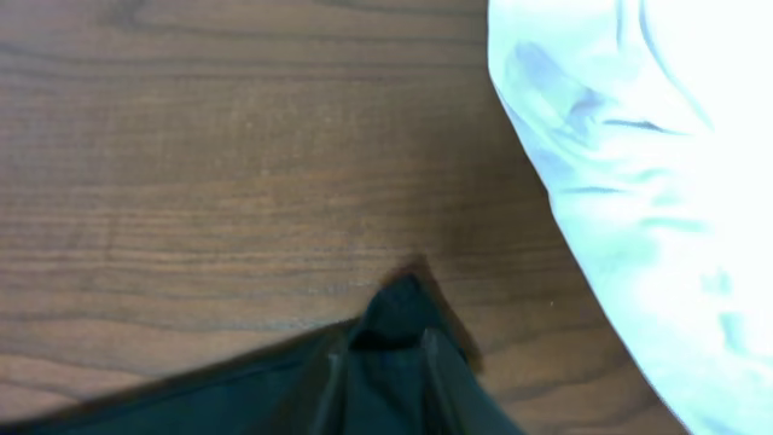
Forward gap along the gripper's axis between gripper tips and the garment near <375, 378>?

~72 mm

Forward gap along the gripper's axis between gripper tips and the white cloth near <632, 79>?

~130 mm

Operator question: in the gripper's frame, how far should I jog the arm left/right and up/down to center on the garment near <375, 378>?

left by 4 mm; down by 84 mm

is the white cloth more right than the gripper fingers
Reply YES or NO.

YES

